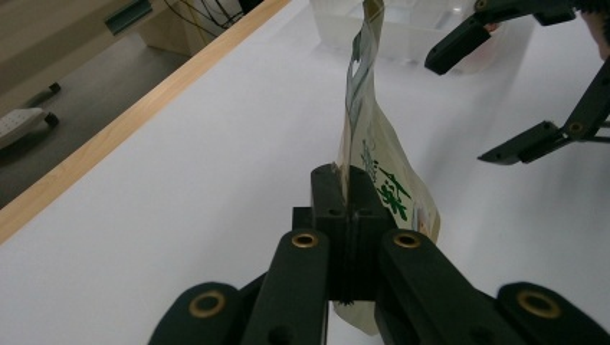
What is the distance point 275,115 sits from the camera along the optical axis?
356 millimetres

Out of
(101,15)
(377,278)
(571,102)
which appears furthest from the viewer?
(101,15)

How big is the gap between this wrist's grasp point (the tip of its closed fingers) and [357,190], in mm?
19

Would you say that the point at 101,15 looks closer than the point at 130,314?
No

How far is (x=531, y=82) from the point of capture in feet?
1.031

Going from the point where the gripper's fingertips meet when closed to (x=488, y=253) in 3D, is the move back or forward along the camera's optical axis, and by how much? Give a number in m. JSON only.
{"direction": "forward", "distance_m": 0.108}

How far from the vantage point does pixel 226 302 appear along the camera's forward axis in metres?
0.058

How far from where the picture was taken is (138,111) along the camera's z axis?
0.446m

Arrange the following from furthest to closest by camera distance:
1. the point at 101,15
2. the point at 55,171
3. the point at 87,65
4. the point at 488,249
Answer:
the point at 87,65 → the point at 101,15 → the point at 55,171 → the point at 488,249

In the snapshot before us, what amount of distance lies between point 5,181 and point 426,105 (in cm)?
174.8

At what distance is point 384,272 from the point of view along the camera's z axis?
0.236 ft

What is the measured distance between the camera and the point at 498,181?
254mm

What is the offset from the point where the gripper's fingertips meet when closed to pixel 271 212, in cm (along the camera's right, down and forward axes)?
(-4.0, 2.7, 16.4)

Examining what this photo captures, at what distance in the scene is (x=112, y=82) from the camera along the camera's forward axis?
66.35 inches

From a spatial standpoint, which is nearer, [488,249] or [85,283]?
[488,249]

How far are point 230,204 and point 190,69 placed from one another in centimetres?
29.8

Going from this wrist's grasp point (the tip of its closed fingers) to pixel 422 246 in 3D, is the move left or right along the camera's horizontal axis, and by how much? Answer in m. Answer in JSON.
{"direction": "right", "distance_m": 0.017}

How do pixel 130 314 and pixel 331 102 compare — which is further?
pixel 331 102

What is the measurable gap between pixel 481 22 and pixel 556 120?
0.472 feet

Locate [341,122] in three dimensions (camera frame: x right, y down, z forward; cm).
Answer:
(3.8, -5.2, 32.9)

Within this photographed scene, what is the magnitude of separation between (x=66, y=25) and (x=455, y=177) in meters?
1.412

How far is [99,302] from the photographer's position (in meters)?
0.255

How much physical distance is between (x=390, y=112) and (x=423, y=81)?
61 mm

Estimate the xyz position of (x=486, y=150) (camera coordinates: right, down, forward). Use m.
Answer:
(0.161, -0.020, 0.275)

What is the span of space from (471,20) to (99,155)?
1.412ft

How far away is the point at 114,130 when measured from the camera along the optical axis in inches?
16.92

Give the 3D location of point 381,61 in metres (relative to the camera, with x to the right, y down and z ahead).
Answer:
(0.093, -0.137, 0.381)
